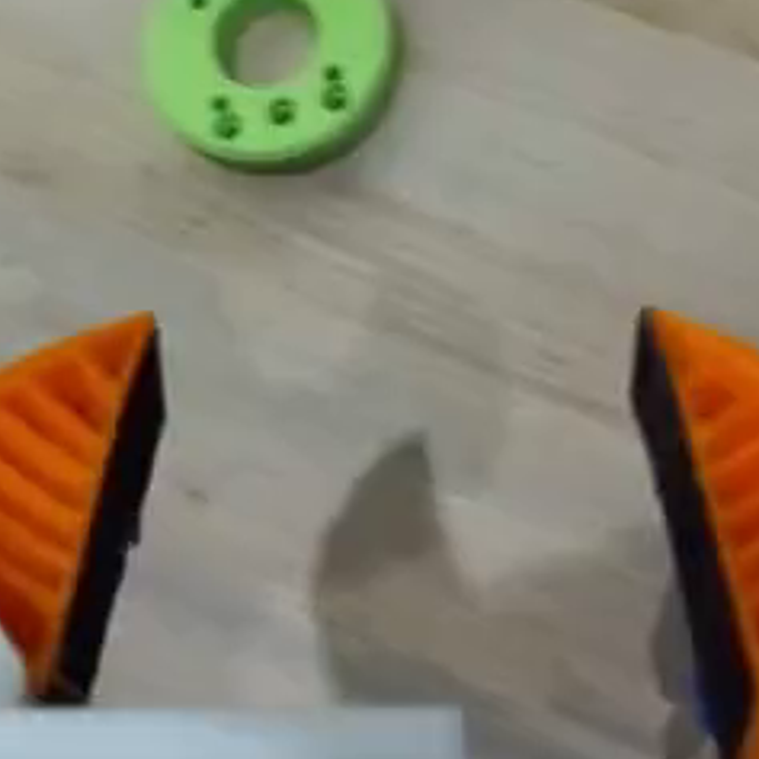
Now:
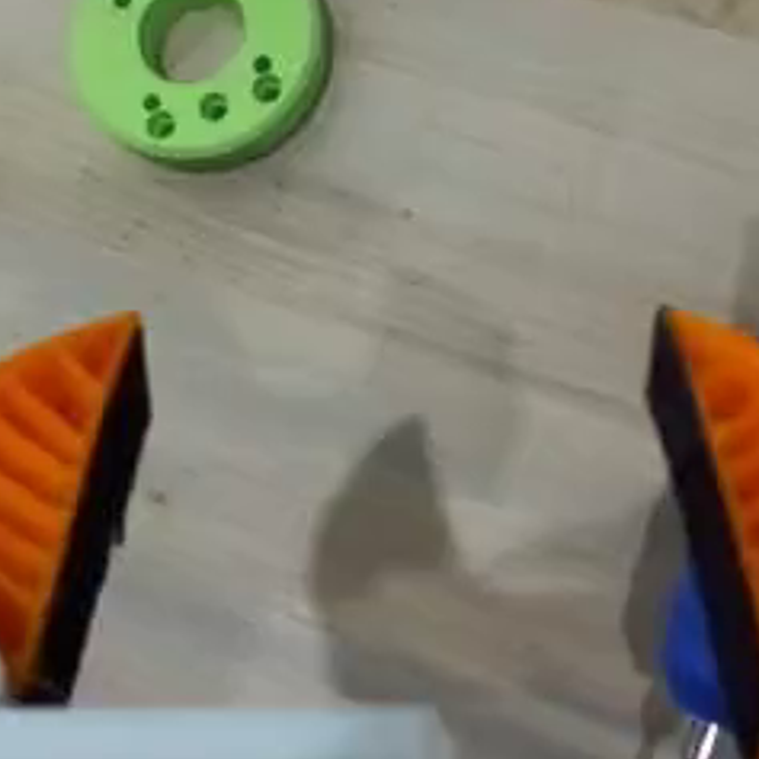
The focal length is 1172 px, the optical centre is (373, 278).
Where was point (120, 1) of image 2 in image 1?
[196, 2]
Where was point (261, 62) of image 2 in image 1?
[331, 71]
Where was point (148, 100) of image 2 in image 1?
[217, 101]
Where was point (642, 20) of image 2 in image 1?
[709, 55]
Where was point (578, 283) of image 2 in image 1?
[630, 310]
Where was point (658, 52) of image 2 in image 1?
[724, 88]
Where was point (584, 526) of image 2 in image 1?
[623, 552]
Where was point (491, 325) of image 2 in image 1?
[542, 345]
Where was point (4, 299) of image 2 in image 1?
[58, 286]
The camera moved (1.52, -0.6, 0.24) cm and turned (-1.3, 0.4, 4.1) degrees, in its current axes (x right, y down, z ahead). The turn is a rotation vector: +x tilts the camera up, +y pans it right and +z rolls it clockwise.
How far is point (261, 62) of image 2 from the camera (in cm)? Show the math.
Match in image 1: (331, 71)
Lens distortion: small
Without the rotation = (331, 71) rotated by (1.3, -0.4, -4.1) degrees = (307, 47)
Disparity in x = 307 - 261 = 46 px
Pixels from centre = 307 - 373 = -66 px
Depth = (focal length * move right - pixels from centre * move ahead) / disparity = (1172 * 1.52 - (-66) * 0.24) / 46 = (1781.44 - (-15.84)) / 46 = 1797.28 / 46 = 39.1 cm
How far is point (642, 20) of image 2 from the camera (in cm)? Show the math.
Match in image 1: (709, 55)
Lens distortion: small
Without the rotation = (709, 55) rotated by (1.3, -0.4, -4.1) degrees = (684, 5)
Disparity in x = 684 - 642 = 42 px
Pixels from centre = 684 - 373 = 311 px
Depth = (focal length * move right - pixels from centre * move ahead) / disparity = (1172 * 1.52 - 311 * 0.24) / 42 = (1781.44 - 74.64) / 42 = 1706.8 / 42 = 40.6 cm
